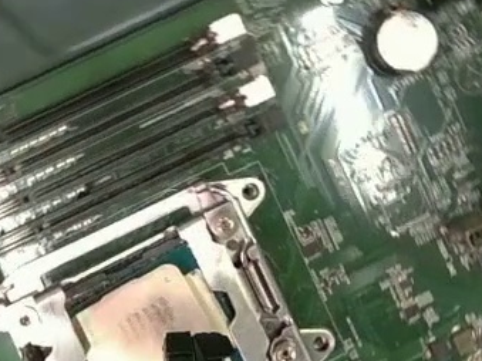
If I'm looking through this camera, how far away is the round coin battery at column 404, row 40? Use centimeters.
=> 18.0 cm
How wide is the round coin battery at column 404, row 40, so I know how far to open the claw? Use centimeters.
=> 2.4 cm
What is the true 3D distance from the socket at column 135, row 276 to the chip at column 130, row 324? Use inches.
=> 0.6 in
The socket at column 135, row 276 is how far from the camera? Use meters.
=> 0.178 m
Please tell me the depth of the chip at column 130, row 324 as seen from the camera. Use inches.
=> 6.9 in
